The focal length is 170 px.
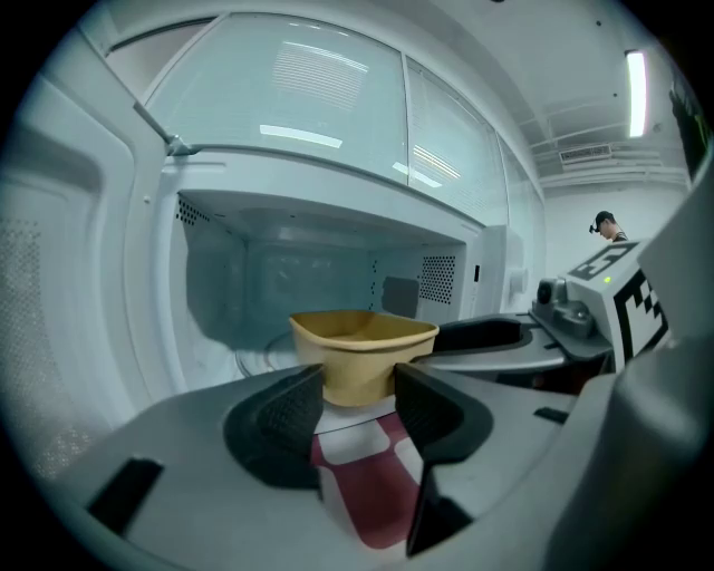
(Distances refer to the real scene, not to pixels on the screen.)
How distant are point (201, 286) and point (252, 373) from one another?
0.383 feet

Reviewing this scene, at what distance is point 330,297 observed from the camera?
1.346 ft

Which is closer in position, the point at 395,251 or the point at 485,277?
the point at 485,277

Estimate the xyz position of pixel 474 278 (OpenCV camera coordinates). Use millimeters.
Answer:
(156, -9, 199)

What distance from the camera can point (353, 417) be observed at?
5.69 inches

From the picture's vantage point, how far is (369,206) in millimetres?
127

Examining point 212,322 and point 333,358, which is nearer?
point 333,358

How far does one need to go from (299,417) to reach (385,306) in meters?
0.30

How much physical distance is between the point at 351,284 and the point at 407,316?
18.3 cm

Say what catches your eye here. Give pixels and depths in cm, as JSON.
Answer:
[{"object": "container", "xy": [363, 350], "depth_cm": 9.3}]

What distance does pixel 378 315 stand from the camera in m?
0.18

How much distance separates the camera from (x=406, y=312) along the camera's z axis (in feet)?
0.94

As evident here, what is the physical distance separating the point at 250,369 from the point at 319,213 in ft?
0.62

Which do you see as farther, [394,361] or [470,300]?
[470,300]

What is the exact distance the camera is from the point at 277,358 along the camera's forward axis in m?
0.21

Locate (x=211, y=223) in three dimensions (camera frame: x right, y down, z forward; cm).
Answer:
(-14.9, -6.3, 13.3)

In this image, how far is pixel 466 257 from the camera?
7.34 inches

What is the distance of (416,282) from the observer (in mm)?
268
